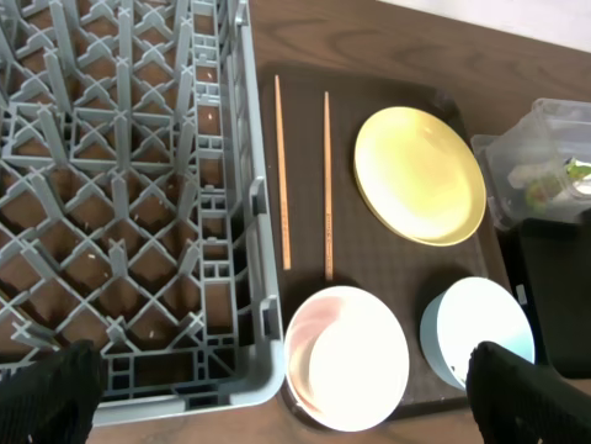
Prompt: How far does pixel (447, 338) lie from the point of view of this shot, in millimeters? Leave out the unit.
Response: 434

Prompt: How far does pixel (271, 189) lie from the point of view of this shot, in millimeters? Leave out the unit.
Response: 430

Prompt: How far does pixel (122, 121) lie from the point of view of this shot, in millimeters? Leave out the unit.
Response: 377

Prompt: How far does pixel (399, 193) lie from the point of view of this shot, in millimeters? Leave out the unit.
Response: 487

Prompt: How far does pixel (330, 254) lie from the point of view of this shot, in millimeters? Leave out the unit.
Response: 425

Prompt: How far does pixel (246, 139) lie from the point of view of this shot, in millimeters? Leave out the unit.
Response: 345

